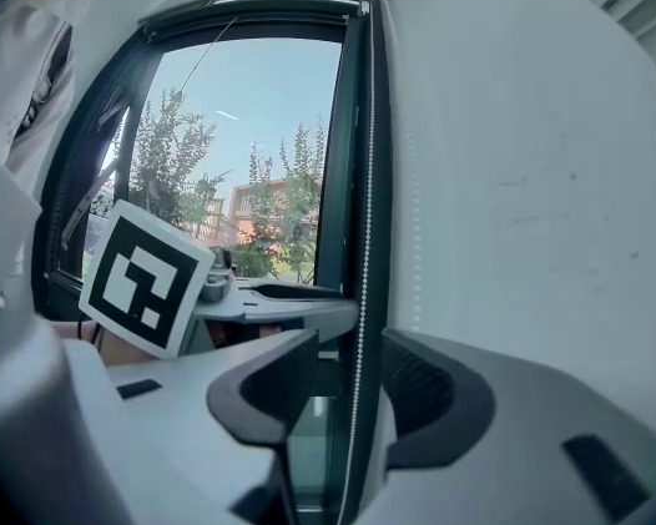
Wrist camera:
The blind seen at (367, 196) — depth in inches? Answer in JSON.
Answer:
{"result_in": 8.5}
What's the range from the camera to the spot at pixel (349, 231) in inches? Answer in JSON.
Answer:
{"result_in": 9.8}
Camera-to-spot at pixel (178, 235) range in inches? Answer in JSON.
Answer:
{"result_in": 3.2}
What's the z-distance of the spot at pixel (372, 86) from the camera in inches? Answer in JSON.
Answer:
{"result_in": 8.3}
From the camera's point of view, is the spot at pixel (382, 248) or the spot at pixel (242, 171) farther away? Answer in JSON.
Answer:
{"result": "spot at pixel (242, 171)"}
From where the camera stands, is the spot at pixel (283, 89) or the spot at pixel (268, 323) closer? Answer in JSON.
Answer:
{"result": "spot at pixel (268, 323)"}
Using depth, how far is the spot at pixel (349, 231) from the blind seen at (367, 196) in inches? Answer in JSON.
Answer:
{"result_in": 2.1}
